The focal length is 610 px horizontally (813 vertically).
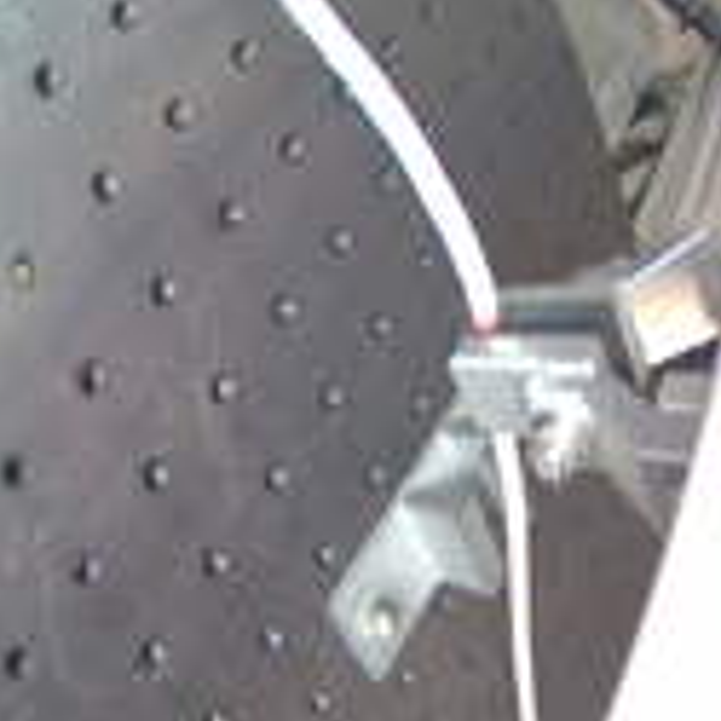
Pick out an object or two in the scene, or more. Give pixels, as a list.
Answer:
- thin white cable [395,135]

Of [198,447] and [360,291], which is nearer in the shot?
[198,447]

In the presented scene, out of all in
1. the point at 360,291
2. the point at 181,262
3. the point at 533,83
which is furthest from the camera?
the point at 533,83

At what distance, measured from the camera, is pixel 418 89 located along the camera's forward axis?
0.644 feet

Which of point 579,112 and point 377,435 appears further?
point 579,112

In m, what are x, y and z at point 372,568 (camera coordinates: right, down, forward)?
(0.004, 0.048, 0.181)

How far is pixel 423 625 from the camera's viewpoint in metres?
0.198

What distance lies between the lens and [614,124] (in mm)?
536

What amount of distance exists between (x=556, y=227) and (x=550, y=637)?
132 millimetres

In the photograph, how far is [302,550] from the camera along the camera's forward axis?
0.168 meters

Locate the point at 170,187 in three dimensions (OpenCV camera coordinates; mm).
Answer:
(-47, -32, 144)

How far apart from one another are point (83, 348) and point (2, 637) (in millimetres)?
54

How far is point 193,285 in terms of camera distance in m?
0.148

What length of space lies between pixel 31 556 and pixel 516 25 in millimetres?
228

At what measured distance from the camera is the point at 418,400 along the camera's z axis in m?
0.200

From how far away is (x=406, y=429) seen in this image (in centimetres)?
19.2

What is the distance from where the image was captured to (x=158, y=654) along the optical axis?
14.4cm

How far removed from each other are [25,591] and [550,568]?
201 mm
